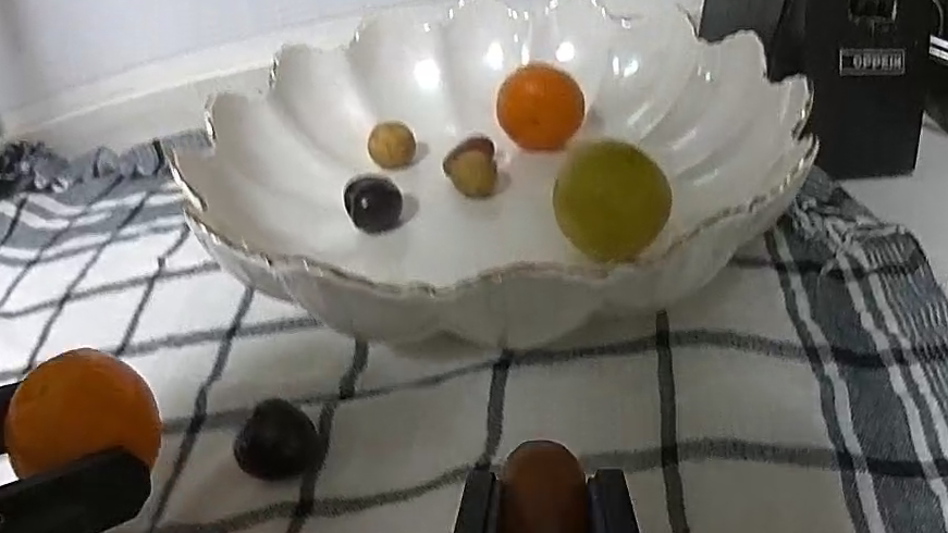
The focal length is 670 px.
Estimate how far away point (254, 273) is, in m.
0.221
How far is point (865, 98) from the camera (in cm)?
31.2
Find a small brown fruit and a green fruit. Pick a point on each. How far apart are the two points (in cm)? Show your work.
Small brown fruit: pixel (542, 505), depth ≈ 12.1 cm
Green fruit: pixel (608, 196), depth ≈ 25.7 cm
Difference in the image plane ≈ 8.4 cm
Depth difference = 25.7 - 12.1 = 13.6 cm
Total distance = √(difference in the image plane² + depth difference²) = √(8.4² + 13.6²) = 16.0 cm
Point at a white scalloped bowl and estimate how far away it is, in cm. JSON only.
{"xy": [506, 240], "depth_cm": 29.7}
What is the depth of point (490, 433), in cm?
22.6
